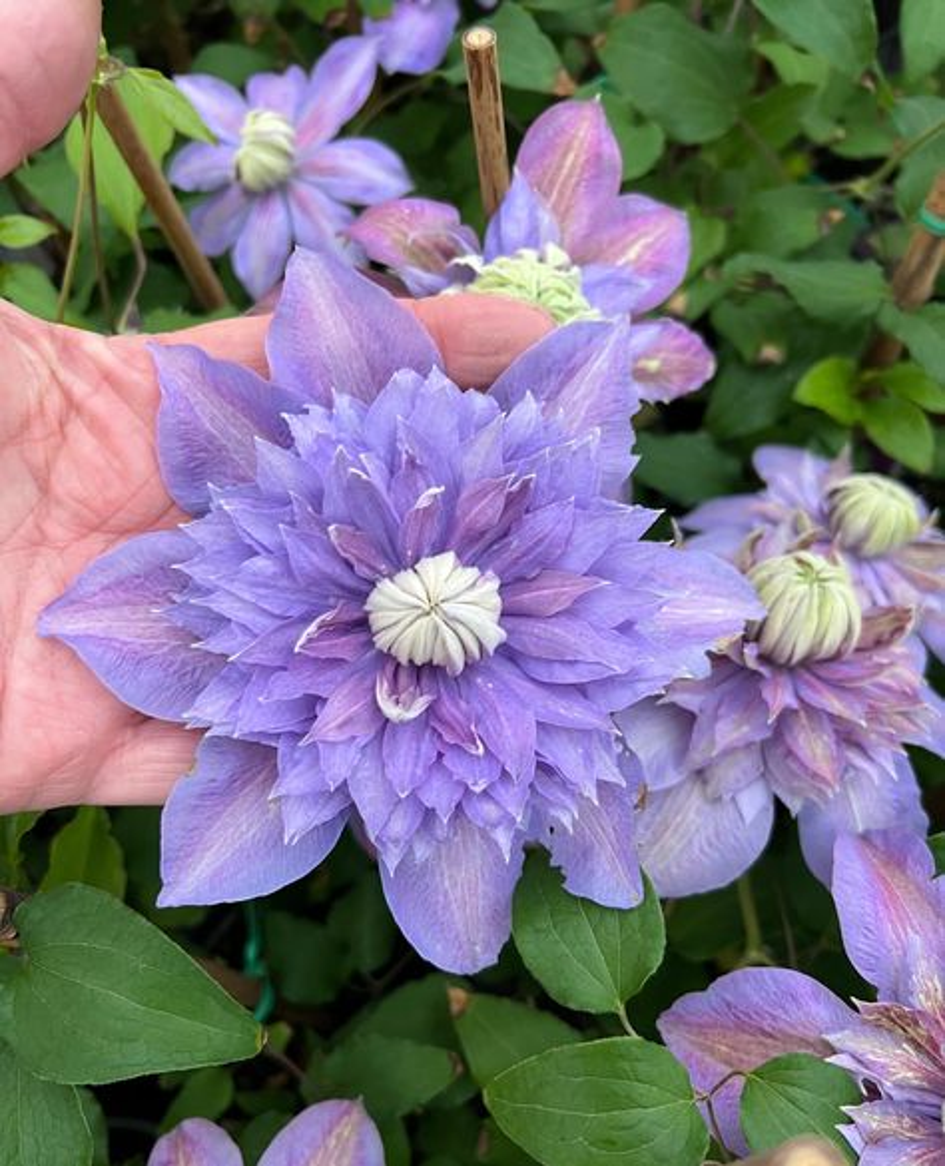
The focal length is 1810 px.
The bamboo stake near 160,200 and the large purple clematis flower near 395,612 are 152 mm apart.
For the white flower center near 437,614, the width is 26 mm.
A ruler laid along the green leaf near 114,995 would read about 50 mm.
